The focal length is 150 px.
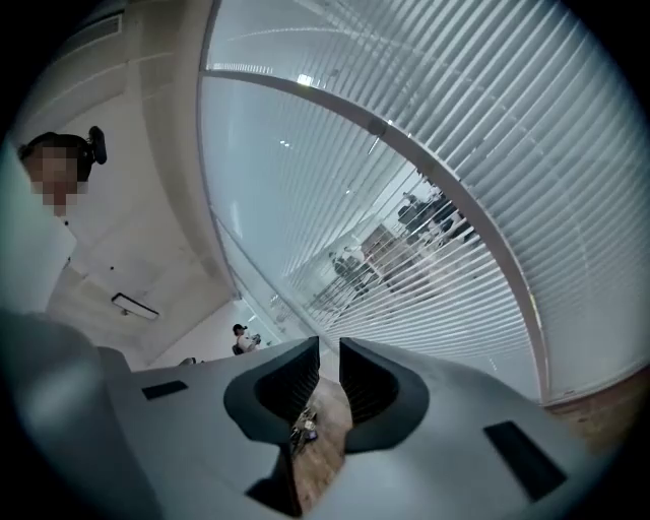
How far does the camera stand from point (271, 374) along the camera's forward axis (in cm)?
5.8

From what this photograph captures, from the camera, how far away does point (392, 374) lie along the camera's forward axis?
55 mm

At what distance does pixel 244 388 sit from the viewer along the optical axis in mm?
44

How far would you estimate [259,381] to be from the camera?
0.168 ft

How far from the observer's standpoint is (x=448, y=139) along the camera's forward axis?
0.553 ft

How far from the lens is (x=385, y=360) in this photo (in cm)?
6.6

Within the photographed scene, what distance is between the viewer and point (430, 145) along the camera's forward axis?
0.193 metres

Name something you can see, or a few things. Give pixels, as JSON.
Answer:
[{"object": "blinds", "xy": [488, 152]}]
